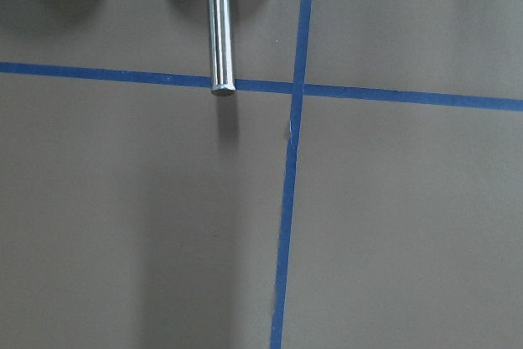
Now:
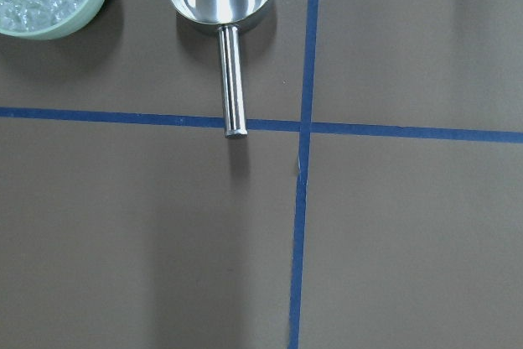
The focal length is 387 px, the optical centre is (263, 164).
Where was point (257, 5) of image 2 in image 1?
out of view
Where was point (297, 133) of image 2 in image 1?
[290, 95]
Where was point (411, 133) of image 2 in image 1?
[408, 98]
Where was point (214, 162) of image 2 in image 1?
[202, 123]
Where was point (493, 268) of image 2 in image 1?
[487, 240]
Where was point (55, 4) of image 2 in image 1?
out of view
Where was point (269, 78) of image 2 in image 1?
[261, 36]
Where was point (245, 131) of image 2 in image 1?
[233, 87]
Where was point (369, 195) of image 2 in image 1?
[362, 161]
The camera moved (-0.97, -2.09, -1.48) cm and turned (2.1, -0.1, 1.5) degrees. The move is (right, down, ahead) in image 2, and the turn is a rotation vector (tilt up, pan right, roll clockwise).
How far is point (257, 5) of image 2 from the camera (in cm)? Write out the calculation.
Same point in image 1: out of view, so can't triangulate
Depth by eye ~ 34.3 cm
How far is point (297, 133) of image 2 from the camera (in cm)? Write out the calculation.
Same point in image 1: (290, 95)
Lens distortion: small
Corrected for the turn = (290, 95) rotated by (-2.1, 0.1, -1.5) degrees = (289, 109)
Parallax in y = 109 - 133 = -24 px
Pixels from centre = 109 - 164 = -55 px
Depth = (focal length * move down - pixels from centre * move ahead) / parallax = (387 * (-2.09) - (-55) * (-1.48)) / (-24) = (-808.83 - 81.4) / (-24) = -890.23 / (-24) = 37.1 cm
